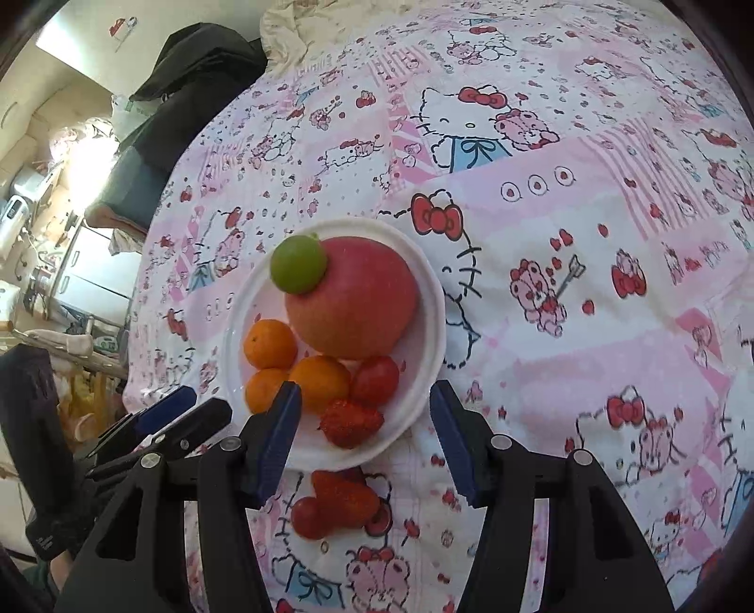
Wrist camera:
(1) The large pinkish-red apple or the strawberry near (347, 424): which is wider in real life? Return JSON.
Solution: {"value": "large pinkish-red apple"}
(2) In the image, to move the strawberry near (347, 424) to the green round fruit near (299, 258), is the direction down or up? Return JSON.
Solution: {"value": "up"}
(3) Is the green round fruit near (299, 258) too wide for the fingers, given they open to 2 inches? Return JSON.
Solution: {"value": false}
